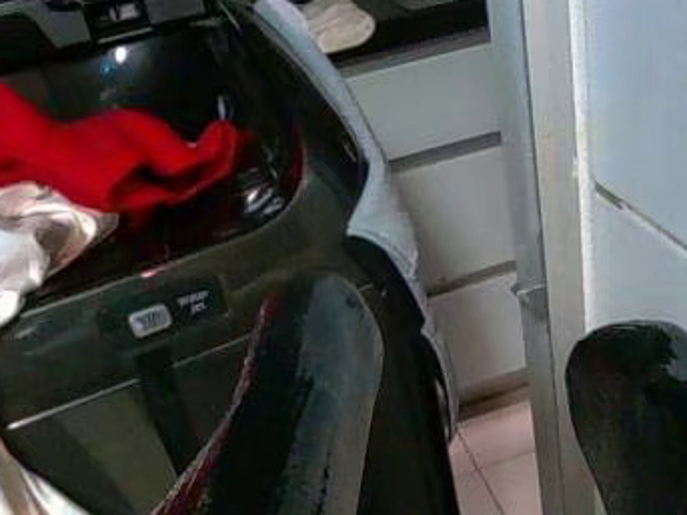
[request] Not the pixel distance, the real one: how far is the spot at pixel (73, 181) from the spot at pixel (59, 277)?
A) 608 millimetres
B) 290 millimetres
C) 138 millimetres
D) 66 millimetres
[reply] D)
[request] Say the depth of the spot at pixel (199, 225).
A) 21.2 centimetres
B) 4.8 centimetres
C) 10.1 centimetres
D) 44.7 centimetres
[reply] D)
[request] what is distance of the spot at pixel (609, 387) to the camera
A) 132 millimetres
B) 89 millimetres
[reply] B)
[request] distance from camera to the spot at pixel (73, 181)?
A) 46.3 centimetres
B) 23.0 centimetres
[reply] A)
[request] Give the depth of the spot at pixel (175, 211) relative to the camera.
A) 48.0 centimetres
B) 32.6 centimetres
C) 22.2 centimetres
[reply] A)
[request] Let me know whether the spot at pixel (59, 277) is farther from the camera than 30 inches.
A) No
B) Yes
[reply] A)
